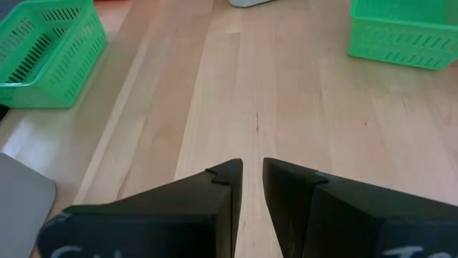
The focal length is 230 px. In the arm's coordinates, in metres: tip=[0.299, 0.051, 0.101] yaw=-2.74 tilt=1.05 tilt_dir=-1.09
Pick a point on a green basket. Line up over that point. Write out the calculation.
Green basket: at (53, 36)
Going straight down, the gripper lands at: (261, 234)
Offset right in the picture ≈ -0.290 m
Offset up in the picture ≈ 0.281 m
Picture right, in the arm's axes = (cos(yaw), sin(yaw)) = (cos(-2.74), sin(-2.74)) = (-0.920, -0.391)
Picture up, in the arm's axes = (-sin(yaw), cos(yaw)) = (0.391, -0.920)
Move = offset right · picture right + offset up · picture up = -0.290 · (-0.920, -0.391) + 0.281 · (0.391, -0.920) = (0.377, -0.145) m
Goal = tip + move = (0.299, 0.051) + (0.377, -0.145) = (0.676, -0.094) m
Length of the move = √(0.377² + (-0.145)²) = 0.404 m
Lined up before the move (within 0.02 m)? 0.404 ≥ 0.02, so no
